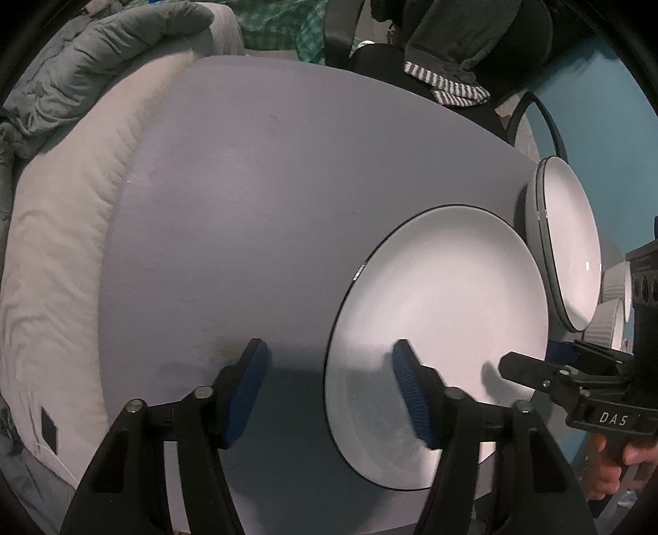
The spot at (450, 342) lies at roughly 13.4 centimeters from the camera.
The actual distance between the spot at (315, 334) and the spot at (172, 150) is close to 13.1 centimeters.
From the lens, the spot at (341, 337) is about 10.3 centimeters away.
Taking depth into account, the spot at (188, 268) and the spot at (450, 342) are 15.0 centimeters apart.
